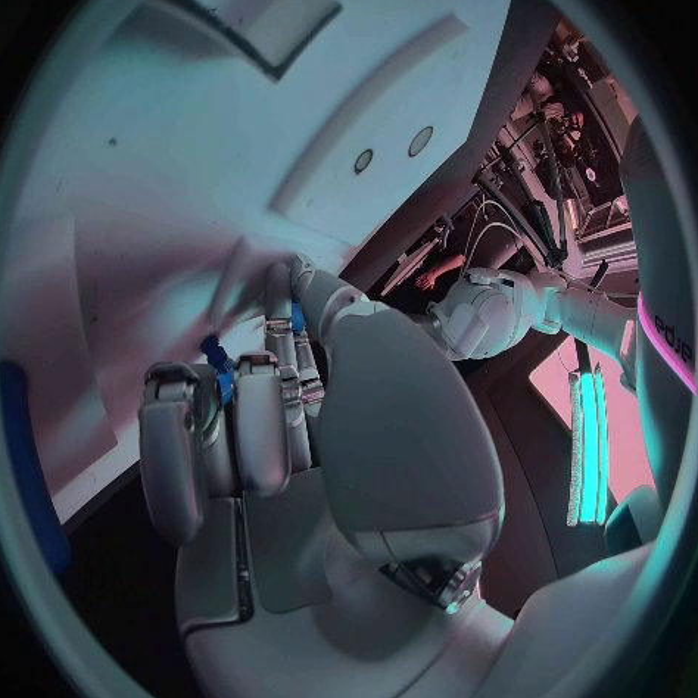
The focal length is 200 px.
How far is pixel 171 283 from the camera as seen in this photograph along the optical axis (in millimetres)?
59

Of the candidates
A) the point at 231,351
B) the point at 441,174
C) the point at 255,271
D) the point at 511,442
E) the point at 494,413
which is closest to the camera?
the point at 255,271

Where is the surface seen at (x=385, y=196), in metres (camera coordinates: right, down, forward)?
(0.028, -0.094, 0.135)

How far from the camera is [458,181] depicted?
29.9 cm

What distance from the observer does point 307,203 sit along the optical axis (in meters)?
0.080

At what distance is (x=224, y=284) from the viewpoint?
0.086 m

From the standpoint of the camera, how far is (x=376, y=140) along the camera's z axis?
0.240ft

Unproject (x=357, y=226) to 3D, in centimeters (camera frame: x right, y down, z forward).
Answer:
(0.6, -7.5, 14.1)

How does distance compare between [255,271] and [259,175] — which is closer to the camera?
[259,175]

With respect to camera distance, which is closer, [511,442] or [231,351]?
[231,351]

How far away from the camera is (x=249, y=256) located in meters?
0.080

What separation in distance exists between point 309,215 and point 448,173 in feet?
0.834

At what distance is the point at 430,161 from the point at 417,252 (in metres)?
1.362

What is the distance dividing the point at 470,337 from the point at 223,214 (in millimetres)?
233

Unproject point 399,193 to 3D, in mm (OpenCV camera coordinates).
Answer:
(46, -110, 153)

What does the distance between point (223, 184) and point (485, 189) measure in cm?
65.8

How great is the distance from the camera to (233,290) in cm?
8.8

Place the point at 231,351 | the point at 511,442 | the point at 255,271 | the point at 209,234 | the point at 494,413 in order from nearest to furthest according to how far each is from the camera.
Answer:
the point at 209,234
the point at 255,271
the point at 231,351
the point at 511,442
the point at 494,413

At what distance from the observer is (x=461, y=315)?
0.671 ft

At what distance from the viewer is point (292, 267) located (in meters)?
0.113

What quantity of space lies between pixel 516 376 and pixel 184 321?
9.335 ft

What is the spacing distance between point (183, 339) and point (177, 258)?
0.051 metres
